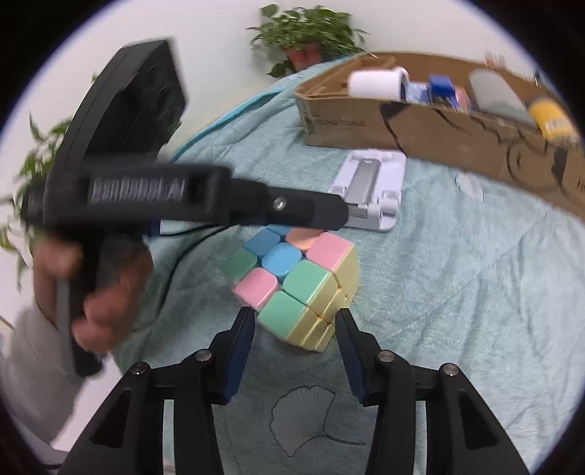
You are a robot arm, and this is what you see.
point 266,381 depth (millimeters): 130
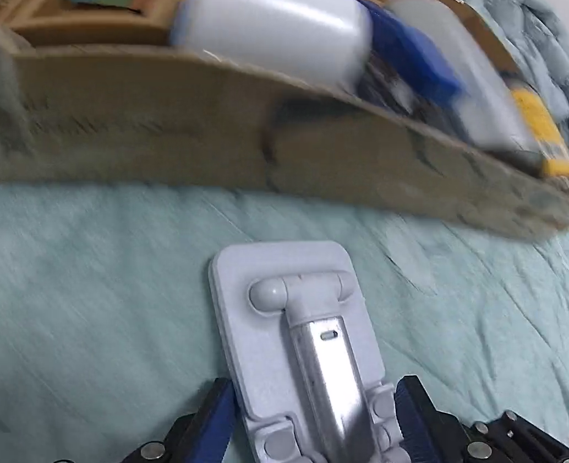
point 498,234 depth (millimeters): 234
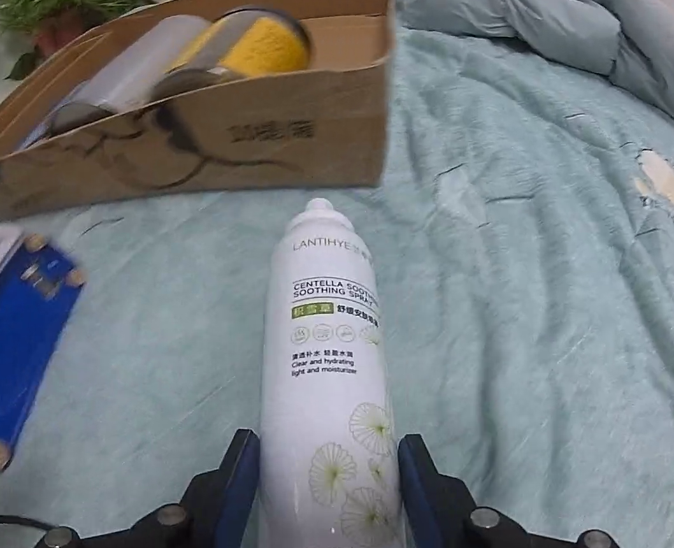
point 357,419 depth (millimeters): 104
